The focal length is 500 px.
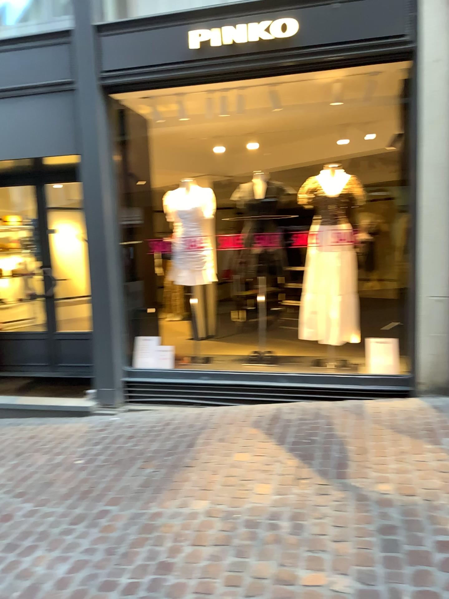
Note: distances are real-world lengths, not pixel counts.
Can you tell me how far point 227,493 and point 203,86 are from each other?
314 cm

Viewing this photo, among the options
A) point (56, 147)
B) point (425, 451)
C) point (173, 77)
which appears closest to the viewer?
point (425, 451)

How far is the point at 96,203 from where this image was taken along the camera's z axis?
4352 millimetres

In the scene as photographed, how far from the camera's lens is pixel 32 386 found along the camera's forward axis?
15.6 feet

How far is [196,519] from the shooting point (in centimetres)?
249

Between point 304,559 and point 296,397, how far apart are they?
6.99 feet

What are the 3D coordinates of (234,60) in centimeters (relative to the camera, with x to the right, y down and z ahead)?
(8, -182, 392)

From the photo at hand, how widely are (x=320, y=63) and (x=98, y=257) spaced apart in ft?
7.98

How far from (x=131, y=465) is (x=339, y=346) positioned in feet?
6.95

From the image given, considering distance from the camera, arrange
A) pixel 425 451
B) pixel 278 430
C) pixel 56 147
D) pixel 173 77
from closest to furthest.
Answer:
pixel 425 451
pixel 278 430
pixel 173 77
pixel 56 147

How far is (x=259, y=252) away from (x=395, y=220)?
1.16m

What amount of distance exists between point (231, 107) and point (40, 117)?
1.70 meters

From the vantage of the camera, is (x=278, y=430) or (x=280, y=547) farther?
(x=278, y=430)

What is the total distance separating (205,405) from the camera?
14.3ft

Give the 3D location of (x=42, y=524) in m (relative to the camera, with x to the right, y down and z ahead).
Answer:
(-0.97, 1.23, 2.66)

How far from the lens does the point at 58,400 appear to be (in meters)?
4.60

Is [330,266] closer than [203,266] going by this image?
Yes

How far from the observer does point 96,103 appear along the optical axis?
13.8ft

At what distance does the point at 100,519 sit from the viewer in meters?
2.62

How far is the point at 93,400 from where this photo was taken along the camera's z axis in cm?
452

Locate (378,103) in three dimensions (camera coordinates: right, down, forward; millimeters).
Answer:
(1390, -1698, 4457)

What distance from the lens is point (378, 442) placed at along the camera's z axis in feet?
10.2

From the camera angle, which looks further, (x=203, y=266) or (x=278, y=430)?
(x=203, y=266)
